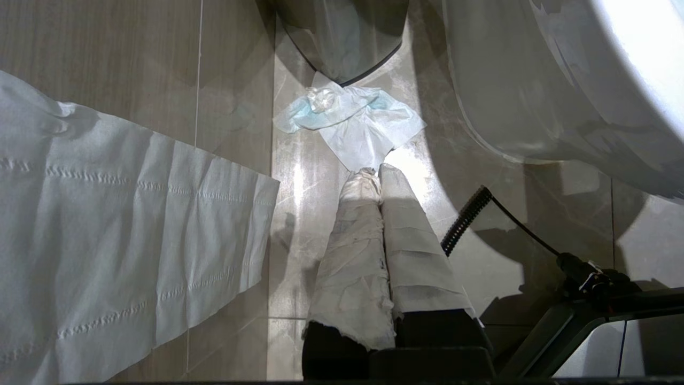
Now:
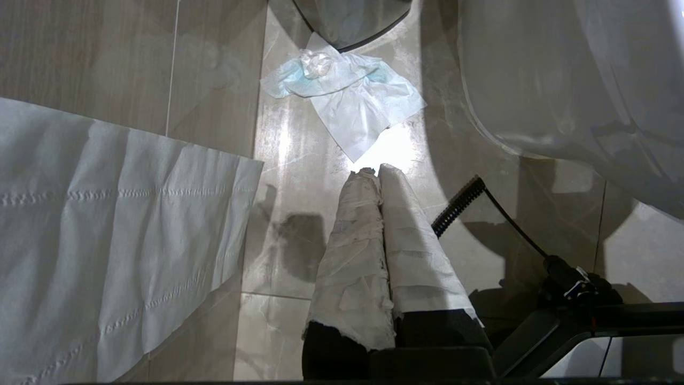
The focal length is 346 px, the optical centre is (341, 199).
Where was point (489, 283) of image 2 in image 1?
[508, 289]
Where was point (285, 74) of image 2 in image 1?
[294, 111]
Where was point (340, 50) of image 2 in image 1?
[342, 85]
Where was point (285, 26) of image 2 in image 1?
[291, 69]
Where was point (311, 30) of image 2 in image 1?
[314, 70]
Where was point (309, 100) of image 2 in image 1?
[317, 132]
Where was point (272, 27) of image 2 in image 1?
[280, 71]
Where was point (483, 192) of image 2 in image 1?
[490, 201]
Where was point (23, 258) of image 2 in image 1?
[112, 223]
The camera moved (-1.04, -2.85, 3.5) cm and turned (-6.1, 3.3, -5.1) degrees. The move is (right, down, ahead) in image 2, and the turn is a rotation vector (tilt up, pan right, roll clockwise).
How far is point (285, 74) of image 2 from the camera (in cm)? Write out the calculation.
In image 1: (294, 111)
Lens distortion: small
Corrected for the turn = (294, 111) rotated by (6.1, -3.3, 5.1) degrees = (282, 65)
Shift in y = 65 − 74 = -9 px, too small to triangulate
Depth by eye ≈ 57.9 cm
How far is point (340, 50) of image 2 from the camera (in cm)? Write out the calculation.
In image 1: (342, 85)
Lens distortion: small
Corrected for the turn = (342, 85) rotated by (6.1, -3.3, 5.1) degrees = (334, 42)
Shift in y = 42 − 50 = -8 px, too small to triangulate
Depth by eye ≈ 56.5 cm
